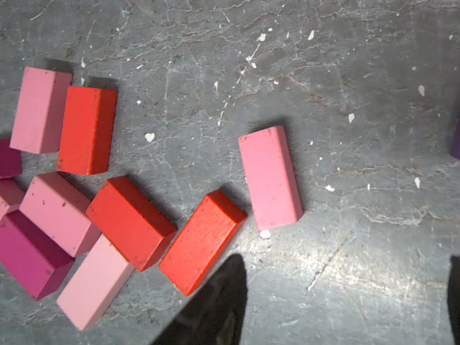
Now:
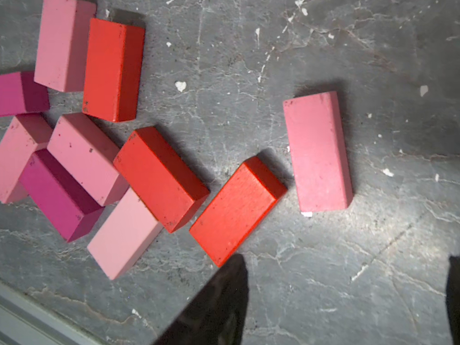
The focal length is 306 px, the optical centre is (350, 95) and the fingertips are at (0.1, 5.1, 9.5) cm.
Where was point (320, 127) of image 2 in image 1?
[270, 156]
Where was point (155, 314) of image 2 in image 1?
out of view
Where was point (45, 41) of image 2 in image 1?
[23, 110]
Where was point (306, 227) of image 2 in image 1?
[265, 247]
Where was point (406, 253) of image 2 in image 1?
[351, 257]
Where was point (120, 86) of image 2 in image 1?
[94, 142]
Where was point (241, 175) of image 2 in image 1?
[205, 207]
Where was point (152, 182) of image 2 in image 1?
[124, 226]
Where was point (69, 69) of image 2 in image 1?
[45, 133]
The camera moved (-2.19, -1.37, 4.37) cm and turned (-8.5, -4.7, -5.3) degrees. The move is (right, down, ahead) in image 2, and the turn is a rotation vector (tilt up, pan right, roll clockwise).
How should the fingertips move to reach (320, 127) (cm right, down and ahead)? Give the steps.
Same point in image 1: (270, 156)
Lens distortion: small
With the camera's turn undone = (270, 156) rotated by (8.5, 4.7, 5.3) degrees = (294, 103)
Shift in x = 294 - 320 = -26 px
Pixels from centre = 294 - 350 = -56 px
Depth = (focal length · move right - pixels from centre · move ahead) / shift = (306 · (-2.19) - (-56) · 4.37) / (-26) = (-670.14 - (-244.72)) / (-26) = -425.42 / (-26) = 16.4 cm
Right of the camera = (x - centre x) · depth / focal length = (320 - 350) · 16.4 / 306 = -1.6 cm
Down from the camera = (y - centre y) · depth / focal length = (127 - 95) · 16.4 / 306 = 1.7 cm
From the fingertips = (right, down, depth) - fingertips = (-1.6, 1.7, 16.4) - (0.1, 5.1, 9.5) = (-1.7, -3.4, 6.9) cm
Between the fingers? no
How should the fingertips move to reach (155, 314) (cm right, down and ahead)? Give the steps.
Same point in image 1: out of view, so can't triangulate
Estimated depth ≈ 21.9 cm
Right of the camera ≈ -14.0 cm
Down from the camera ≈ 14.6 cm
From the fingertips = (right, down, depth) - fingertips = (-14.0, 14.6, 21.9) - (0.1, 5.1, 9.5) = (-14.1, 9.5, 12.4) cm
Between the fingers? no
